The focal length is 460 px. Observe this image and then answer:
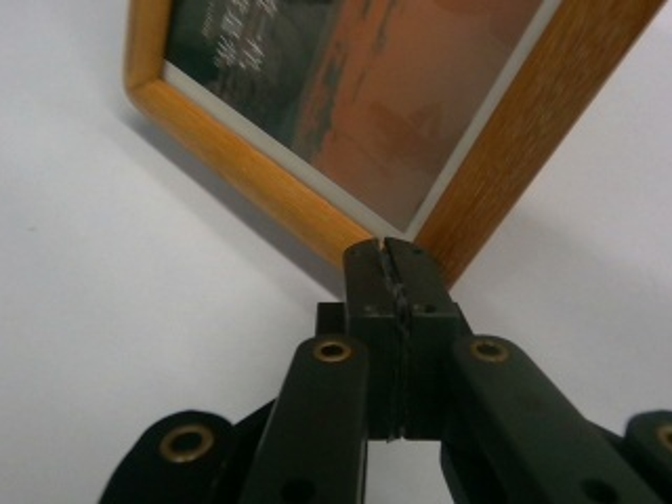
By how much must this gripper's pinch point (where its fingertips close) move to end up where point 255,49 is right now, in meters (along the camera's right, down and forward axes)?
(-0.031, -0.057, 0.002)

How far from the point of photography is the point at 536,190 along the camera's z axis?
157mm

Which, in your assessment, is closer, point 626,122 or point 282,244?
point 282,244

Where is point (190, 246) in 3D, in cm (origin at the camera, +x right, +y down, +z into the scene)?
(-4.4, -0.2, 13.8)

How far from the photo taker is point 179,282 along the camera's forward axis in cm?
13.2

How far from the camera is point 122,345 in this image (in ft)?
0.40

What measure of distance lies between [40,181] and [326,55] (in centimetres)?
10.5

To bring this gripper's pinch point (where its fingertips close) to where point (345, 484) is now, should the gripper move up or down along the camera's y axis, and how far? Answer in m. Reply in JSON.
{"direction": "down", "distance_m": 0.017}

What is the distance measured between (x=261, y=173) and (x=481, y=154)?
68 mm

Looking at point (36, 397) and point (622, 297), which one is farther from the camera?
point (622, 297)

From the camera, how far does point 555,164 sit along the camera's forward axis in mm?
164

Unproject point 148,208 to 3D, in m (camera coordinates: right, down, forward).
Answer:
(-0.059, -0.013, 0.143)

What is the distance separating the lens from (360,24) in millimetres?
90

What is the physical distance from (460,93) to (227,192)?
0.09 m

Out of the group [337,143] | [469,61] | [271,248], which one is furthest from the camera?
[271,248]

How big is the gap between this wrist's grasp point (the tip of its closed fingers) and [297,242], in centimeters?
3.6

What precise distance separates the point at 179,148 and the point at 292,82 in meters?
0.07

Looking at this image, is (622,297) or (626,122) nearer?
(622,297)

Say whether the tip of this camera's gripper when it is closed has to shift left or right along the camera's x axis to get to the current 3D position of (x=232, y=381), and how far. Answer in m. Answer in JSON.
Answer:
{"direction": "left", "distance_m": 0.037}

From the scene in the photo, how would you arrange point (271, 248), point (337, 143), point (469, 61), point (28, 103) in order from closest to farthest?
point (469, 61) < point (337, 143) < point (271, 248) < point (28, 103)

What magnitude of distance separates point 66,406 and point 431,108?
11.1cm

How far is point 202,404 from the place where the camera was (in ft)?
0.38

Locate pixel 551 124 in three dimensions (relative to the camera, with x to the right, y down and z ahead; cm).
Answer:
(3.5, -2.1, 7.4)

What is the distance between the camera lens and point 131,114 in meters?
0.16

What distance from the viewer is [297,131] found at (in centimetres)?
12.5

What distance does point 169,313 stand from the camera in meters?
0.13
